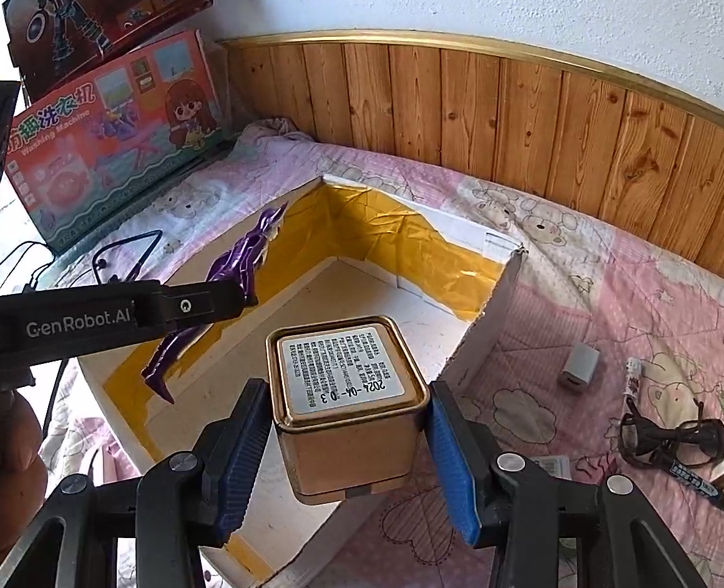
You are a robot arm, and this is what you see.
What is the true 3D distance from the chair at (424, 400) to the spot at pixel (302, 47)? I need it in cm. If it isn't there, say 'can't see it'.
can't see it
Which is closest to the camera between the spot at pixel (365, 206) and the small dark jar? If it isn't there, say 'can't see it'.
can't see it
The pink toy box closer than the spot at pixel (205, 408)? If it isn't there, say 'can't see it'.
nope
What's the as-the-crow-flies distance from the spot at pixel (460, 491) to the gold tin at (346, 401)? I need it in cm. If it isn't there, say 'can't see it'.
It comes to 4.3 cm.
